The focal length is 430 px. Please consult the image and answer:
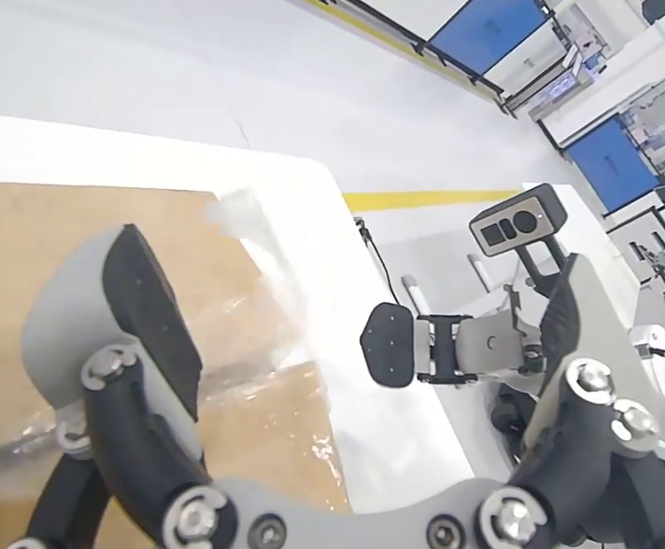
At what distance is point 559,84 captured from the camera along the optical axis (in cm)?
477.3

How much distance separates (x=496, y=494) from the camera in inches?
2.44

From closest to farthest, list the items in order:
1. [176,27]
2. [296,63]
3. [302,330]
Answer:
[302,330] < [176,27] < [296,63]

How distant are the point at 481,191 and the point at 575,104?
2856 mm

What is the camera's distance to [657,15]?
4191 millimetres

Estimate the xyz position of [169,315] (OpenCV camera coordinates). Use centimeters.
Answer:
(-4.0, 1.0, 10.6)

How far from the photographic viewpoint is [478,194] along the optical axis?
3028 mm

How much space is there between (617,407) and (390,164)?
7.623 feet

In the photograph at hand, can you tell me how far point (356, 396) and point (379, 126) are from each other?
2.16m

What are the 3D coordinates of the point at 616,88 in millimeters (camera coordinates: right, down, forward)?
(3254, -2127, 4462)

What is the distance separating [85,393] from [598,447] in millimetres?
90

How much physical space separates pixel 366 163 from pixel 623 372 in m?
2.10

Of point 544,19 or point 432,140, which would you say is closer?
point 432,140

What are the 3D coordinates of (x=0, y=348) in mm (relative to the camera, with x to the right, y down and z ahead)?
(-129, 29, 168)

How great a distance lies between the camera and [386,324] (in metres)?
0.31

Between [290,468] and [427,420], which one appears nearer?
[290,468]

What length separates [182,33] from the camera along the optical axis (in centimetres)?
158.0

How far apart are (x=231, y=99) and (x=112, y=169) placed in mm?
1320

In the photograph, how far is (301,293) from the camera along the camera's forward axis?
527mm

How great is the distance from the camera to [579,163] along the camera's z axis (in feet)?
18.61

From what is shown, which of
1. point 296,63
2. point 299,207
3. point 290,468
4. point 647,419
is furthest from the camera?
point 296,63

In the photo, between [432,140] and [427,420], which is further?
[432,140]

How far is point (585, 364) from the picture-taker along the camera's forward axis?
8.7 cm
